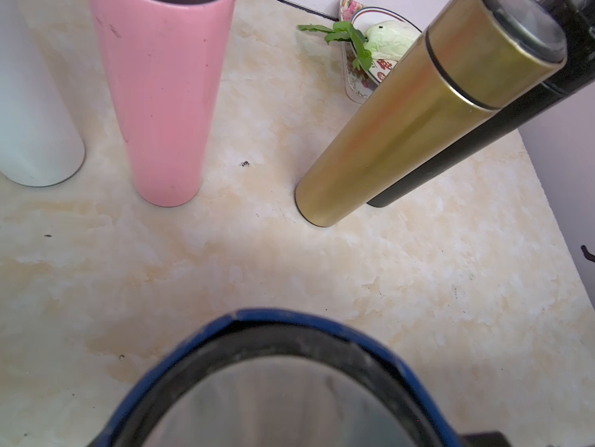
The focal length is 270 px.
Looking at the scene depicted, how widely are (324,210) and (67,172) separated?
240 mm

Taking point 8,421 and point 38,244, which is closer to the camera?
point 8,421

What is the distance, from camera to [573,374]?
41.7 centimetres

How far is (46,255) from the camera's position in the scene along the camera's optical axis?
7.84 inches

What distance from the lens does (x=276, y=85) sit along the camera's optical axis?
1.195 feet

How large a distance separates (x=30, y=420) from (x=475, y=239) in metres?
0.523

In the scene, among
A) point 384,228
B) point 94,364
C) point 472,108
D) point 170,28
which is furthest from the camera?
point 384,228

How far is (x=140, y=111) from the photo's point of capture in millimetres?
140

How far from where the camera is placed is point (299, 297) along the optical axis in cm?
28.3

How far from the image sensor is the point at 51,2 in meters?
0.265

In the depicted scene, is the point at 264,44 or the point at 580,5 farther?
the point at 264,44

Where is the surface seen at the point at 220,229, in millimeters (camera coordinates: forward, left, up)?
(268, 79, -5)

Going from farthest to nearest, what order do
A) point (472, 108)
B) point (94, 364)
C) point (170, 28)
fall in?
point (94, 364) > point (472, 108) > point (170, 28)

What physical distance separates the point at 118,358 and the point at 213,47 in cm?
21.8

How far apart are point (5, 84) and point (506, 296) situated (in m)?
0.560

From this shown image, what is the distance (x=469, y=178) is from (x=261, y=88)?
14.38 inches

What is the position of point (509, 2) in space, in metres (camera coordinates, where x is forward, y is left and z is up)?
(0.139, -0.101, 0.100)

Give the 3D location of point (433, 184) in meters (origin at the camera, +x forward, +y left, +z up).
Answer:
(0.432, -0.202, 0.056)

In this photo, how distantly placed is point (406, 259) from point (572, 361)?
0.950 feet

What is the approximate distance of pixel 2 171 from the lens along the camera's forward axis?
0.194 m

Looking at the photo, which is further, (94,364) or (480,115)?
(94,364)

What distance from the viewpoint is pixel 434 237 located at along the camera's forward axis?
395 millimetres

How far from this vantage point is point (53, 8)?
10.38 inches
